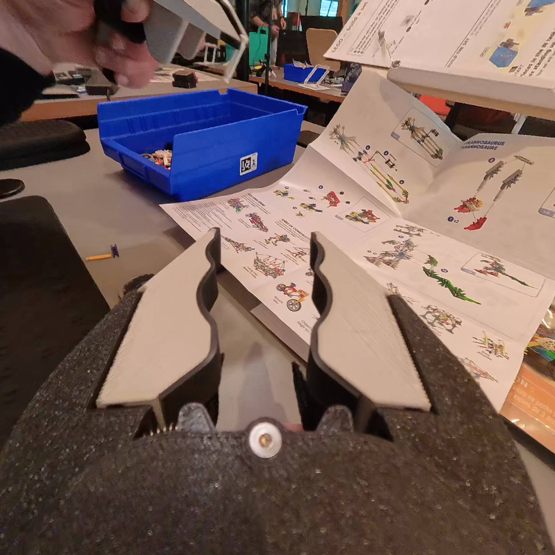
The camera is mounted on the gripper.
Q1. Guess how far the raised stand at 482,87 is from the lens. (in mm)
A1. Around 329 millimetres.

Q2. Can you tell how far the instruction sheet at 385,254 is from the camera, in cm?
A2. It's about 34.0 centimetres away.

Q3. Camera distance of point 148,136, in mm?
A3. I'd say 490 millimetres.

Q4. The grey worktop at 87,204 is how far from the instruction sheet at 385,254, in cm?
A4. I get 41.6 centimetres.

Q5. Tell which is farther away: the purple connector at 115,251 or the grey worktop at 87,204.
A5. I think the grey worktop.

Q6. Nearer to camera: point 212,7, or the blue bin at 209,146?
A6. point 212,7

